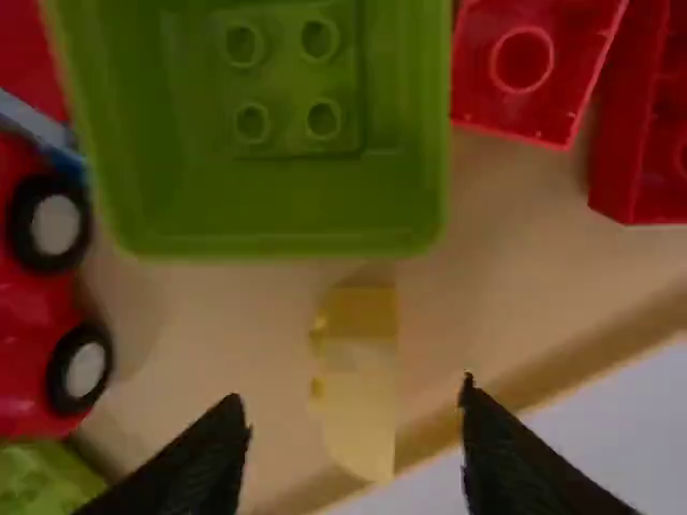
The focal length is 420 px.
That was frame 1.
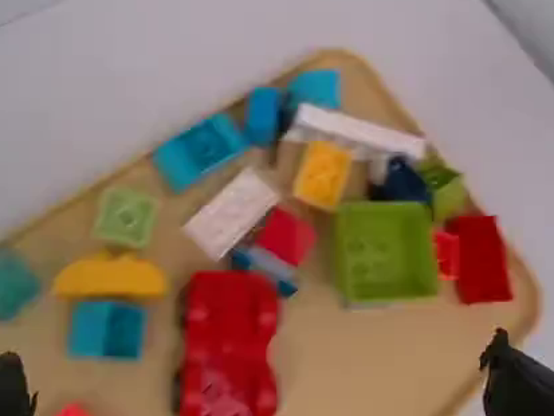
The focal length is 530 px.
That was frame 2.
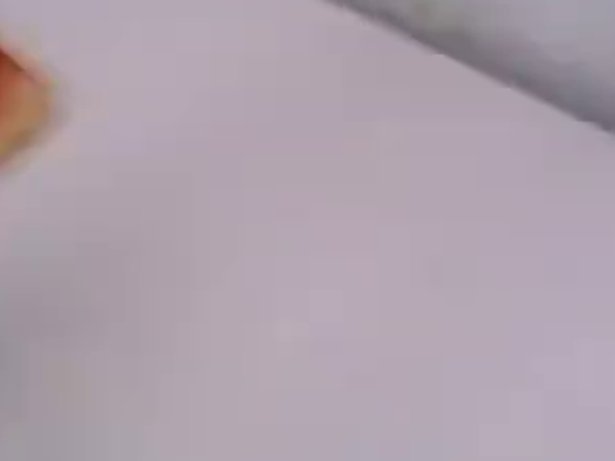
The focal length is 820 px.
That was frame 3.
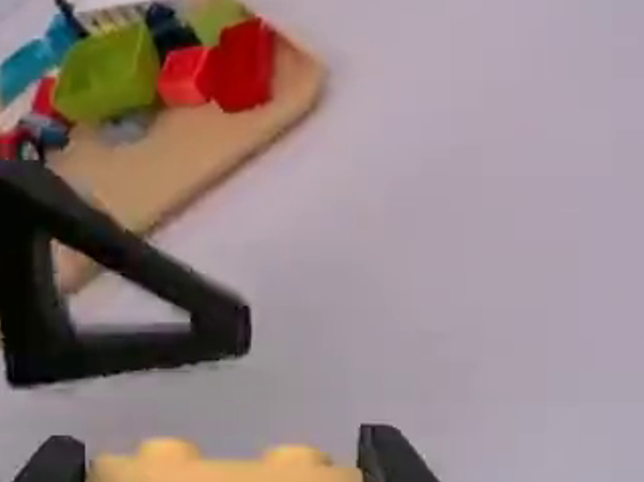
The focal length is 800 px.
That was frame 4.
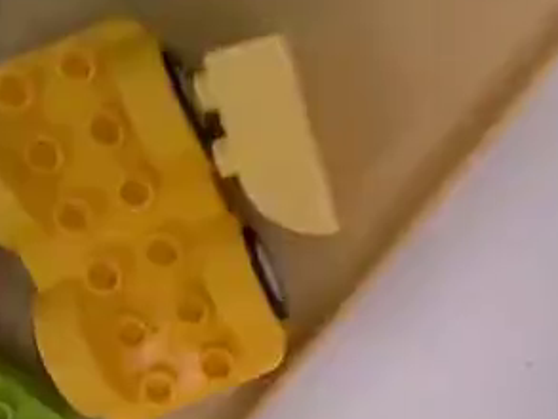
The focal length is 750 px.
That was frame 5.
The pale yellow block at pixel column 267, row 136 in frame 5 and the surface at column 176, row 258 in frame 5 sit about 3.9 centimetres from each other.
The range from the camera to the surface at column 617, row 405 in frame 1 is 14.6 centimetres.
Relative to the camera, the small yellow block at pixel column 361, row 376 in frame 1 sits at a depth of 10.9 centimetres.
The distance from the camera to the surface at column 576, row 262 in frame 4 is 36.3 centimetres.
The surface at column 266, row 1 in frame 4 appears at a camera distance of 57.8 centimetres.
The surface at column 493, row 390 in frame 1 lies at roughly 14.3 centimetres from the camera.
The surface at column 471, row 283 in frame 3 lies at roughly 39.3 centimetres from the camera.
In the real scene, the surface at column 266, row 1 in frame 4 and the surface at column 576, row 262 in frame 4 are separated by 32.2 centimetres, point to point.
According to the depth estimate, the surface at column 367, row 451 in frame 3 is 34.8 centimetres from the camera.
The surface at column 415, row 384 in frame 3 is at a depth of 36.5 centimetres.
